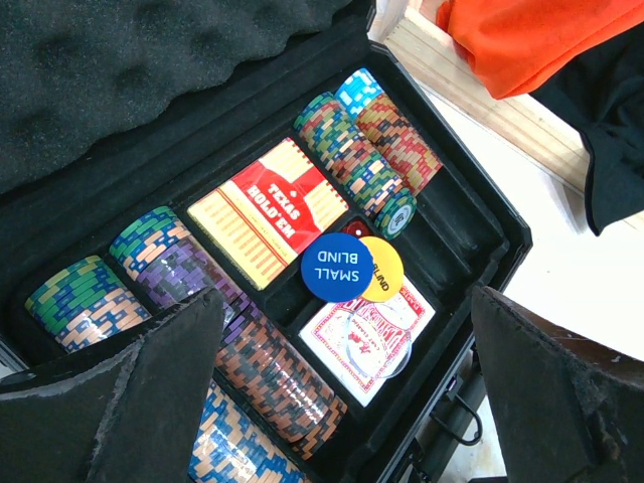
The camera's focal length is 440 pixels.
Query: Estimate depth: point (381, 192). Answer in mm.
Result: 309 mm
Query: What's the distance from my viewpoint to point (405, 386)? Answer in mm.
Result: 277 mm
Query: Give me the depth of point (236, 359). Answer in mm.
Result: 234 mm
